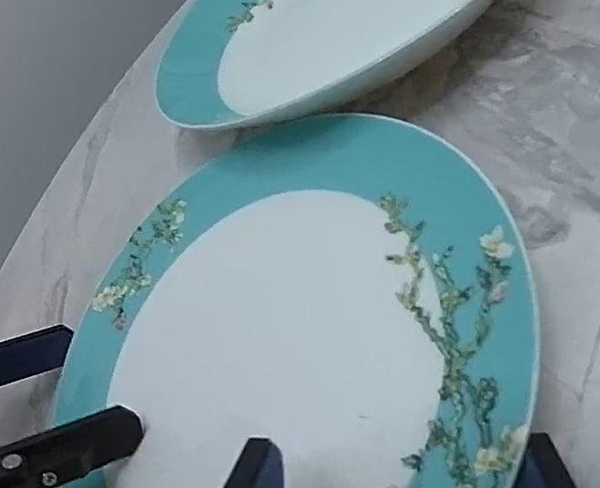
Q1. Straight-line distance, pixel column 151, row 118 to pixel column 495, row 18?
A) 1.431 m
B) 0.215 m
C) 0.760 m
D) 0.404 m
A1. B) 0.215 m

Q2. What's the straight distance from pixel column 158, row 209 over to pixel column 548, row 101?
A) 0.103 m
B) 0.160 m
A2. B) 0.160 m

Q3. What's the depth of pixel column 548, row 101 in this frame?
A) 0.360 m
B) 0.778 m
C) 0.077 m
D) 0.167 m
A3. D) 0.167 m

